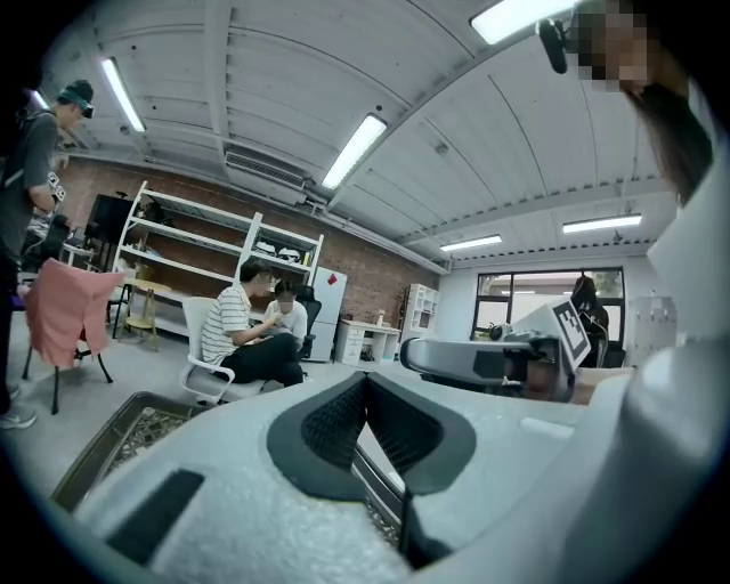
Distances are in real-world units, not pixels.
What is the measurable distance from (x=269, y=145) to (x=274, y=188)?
2.371ft

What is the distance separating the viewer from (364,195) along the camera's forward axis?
2825 millimetres

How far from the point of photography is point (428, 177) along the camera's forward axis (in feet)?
6.863

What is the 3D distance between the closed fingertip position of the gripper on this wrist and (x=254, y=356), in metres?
1.165

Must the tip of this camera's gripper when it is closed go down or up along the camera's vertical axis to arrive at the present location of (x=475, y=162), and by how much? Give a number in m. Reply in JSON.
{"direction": "up", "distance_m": 1.571}

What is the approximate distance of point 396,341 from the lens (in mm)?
3793

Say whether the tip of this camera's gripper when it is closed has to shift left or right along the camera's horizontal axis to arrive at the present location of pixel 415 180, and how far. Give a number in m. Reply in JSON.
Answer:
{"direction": "right", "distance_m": 0.731}

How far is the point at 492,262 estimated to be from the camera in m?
3.939

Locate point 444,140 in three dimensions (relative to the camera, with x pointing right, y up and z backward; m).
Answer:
(0.871, 1.622, -1.446)

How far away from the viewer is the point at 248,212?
2.589 metres

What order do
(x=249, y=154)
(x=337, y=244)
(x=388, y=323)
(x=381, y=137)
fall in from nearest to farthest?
(x=381, y=137), (x=249, y=154), (x=337, y=244), (x=388, y=323)

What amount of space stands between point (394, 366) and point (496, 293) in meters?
3.442

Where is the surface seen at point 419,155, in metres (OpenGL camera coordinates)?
(0.667, 1.634, -1.760)

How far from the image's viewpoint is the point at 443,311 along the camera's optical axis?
4.947 meters

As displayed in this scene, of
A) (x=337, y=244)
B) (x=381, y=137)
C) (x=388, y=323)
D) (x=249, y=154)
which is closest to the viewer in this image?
(x=381, y=137)

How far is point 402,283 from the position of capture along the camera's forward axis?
444.2 cm

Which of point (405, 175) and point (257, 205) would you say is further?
point (257, 205)

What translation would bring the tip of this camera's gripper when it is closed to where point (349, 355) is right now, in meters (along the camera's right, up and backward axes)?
(-0.295, -1.206, -2.971)

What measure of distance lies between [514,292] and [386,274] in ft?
11.491

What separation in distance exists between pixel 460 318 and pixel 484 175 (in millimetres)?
3875

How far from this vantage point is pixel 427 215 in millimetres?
2996

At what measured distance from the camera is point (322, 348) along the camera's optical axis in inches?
106.95

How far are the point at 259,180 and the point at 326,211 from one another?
1.259 metres

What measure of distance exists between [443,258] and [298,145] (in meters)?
4.506

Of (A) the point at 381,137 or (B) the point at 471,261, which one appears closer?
(A) the point at 381,137

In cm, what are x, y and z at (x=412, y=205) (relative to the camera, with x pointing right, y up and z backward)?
(84.4, 147.0, -284.1)

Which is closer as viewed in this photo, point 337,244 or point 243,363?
point 243,363
